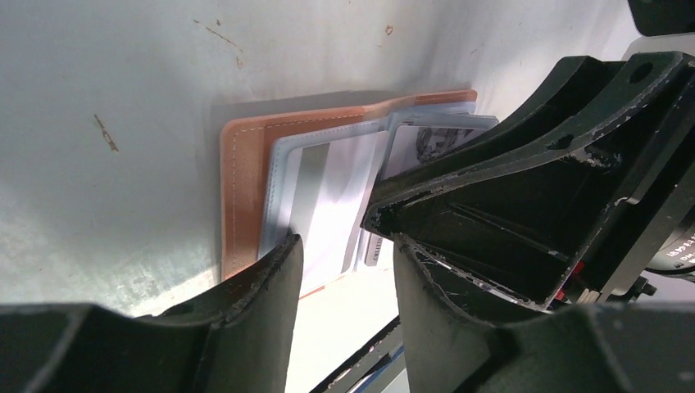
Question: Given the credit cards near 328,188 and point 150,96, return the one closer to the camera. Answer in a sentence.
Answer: For the credit cards near 328,188 versus point 150,96, closer to the camera is point 150,96.

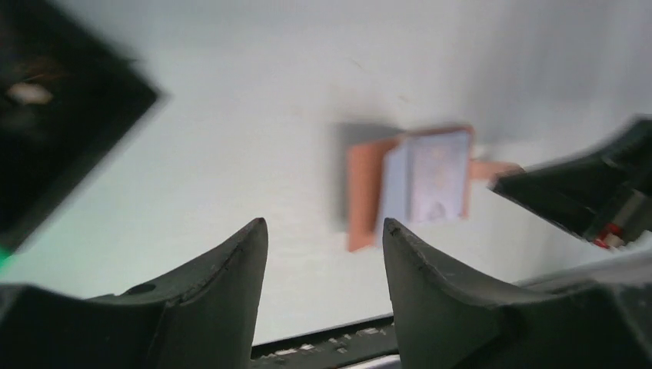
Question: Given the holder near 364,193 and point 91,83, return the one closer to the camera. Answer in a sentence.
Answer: For the holder near 364,193 versus point 91,83, closer to the camera is point 91,83.

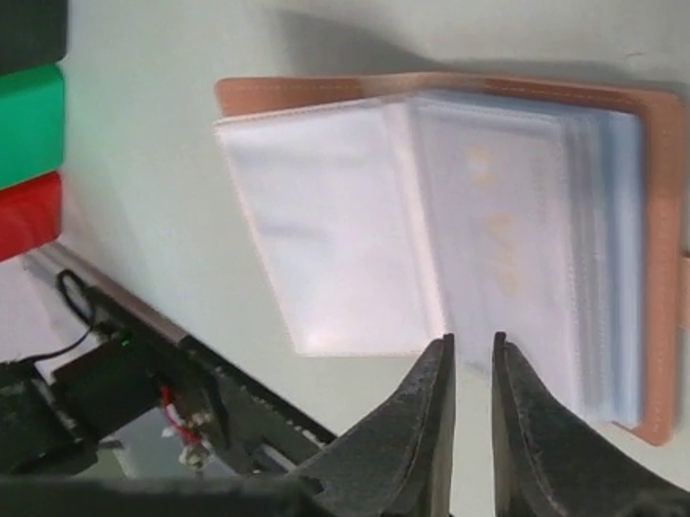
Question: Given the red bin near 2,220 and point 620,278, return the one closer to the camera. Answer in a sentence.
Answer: For the red bin near 2,220 versus point 620,278, closer to the camera is point 620,278.

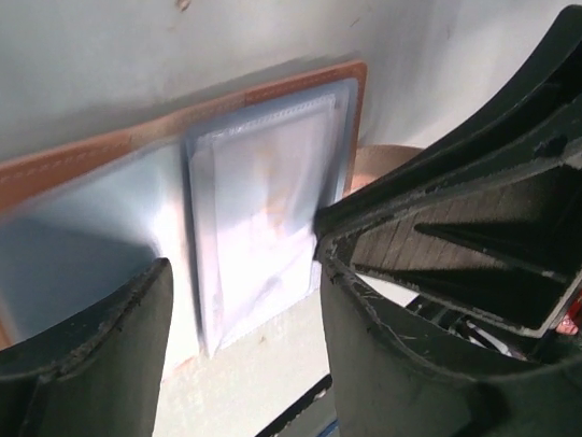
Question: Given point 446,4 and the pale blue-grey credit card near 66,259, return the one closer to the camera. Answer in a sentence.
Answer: For point 446,4 versus the pale blue-grey credit card near 66,259, closer to the camera is the pale blue-grey credit card near 66,259.

